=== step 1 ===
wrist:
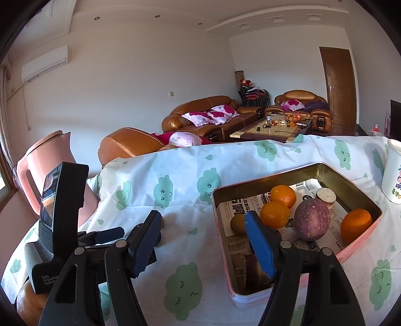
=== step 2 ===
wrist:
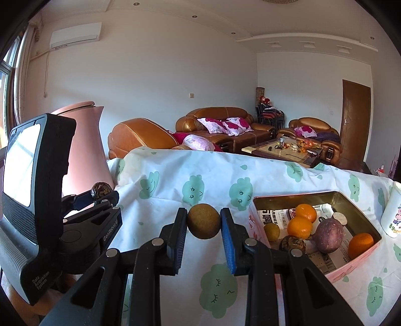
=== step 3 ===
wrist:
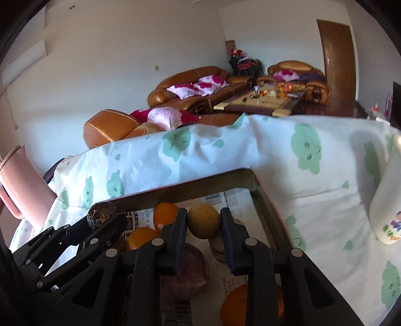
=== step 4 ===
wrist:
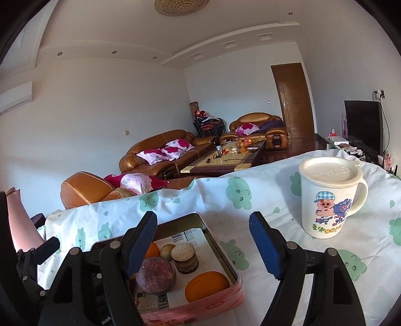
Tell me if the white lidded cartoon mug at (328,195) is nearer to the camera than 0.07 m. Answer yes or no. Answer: no
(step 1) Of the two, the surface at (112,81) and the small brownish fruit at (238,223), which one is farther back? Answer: That would be the surface at (112,81).
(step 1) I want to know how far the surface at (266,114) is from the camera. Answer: About 3.08 m from the camera.
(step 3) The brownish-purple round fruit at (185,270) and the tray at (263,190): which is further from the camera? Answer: The tray, by depth.
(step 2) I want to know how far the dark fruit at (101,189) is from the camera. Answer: It's about 0.17 m away.
